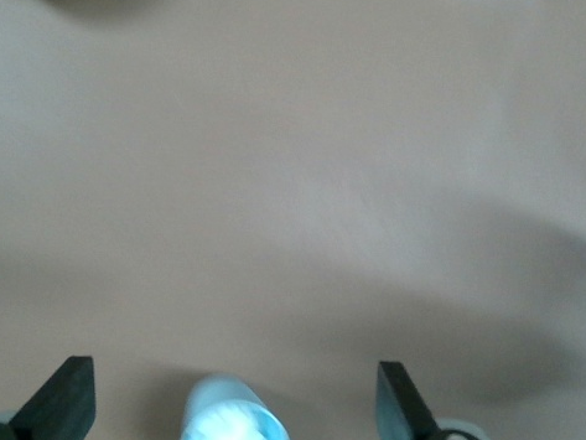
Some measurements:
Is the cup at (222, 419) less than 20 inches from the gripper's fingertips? yep
